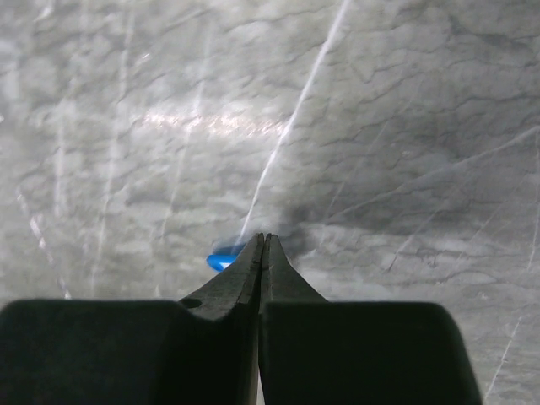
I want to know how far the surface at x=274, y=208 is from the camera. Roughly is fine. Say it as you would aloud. One hundred sixty-three millimetres
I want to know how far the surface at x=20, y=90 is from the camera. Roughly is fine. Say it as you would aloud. One hundred fifty-seven millimetres
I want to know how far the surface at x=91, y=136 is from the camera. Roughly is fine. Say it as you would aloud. One hundred sixty-two millimetres
